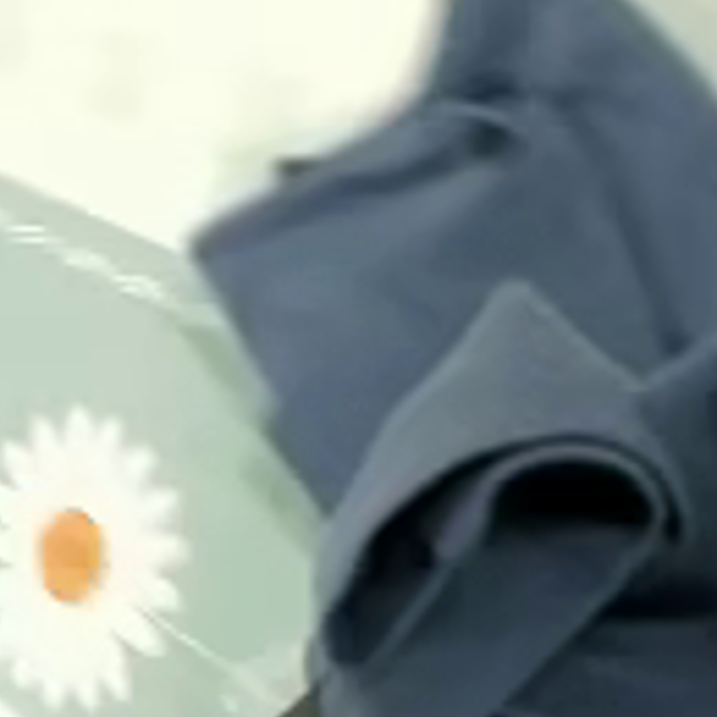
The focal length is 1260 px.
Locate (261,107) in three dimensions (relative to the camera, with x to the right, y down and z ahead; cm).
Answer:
(-4.1, -10.6, 54.4)

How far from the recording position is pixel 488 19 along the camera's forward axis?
477 millimetres

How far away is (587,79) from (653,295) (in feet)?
0.28

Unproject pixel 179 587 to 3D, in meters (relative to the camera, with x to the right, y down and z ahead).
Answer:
(-0.076, 0.097, 0.531)

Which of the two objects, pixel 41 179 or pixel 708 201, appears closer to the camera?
pixel 708 201

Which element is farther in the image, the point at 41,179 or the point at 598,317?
the point at 41,179

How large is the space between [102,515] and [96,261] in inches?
4.61

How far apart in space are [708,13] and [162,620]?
0.32m

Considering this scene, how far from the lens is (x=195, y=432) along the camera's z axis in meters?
0.54

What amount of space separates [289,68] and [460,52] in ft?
0.29

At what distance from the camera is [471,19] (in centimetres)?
47.9

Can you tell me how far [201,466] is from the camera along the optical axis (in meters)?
0.53

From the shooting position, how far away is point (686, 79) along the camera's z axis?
434 mm

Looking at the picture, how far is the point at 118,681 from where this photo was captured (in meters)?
0.54

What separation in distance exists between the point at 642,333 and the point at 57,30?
0.35 m

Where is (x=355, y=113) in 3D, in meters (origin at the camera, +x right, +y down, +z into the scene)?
(-0.001, -0.098, 0.517)

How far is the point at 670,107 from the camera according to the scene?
1.428 ft

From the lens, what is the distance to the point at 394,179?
1.563ft

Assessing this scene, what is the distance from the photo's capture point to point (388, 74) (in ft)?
1.68
